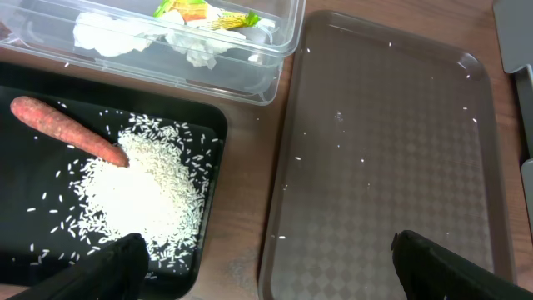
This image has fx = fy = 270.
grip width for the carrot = 2 cm.
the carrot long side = 12 cm.
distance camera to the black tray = 31 cm.
